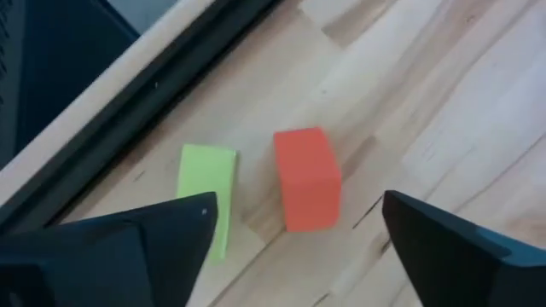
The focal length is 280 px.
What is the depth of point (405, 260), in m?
0.092
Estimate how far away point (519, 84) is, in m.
0.165
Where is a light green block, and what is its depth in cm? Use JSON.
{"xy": [207, 172], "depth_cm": 14.6}
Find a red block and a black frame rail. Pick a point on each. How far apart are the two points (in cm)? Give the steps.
Red block: pixel (308, 178), depth ≈ 14.1 cm
Black frame rail: pixel (171, 85), depth ≈ 14.9 cm
Gap in the image plane ≈ 8.8 cm
Depth gap = 14.9 - 14.1 = 0.8 cm
Distance = sqrt(gap in the image plane^2 + depth gap^2) = sqrt(8.8^2 + 0.8^2) = 8.8 cm
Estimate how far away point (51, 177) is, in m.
0.144
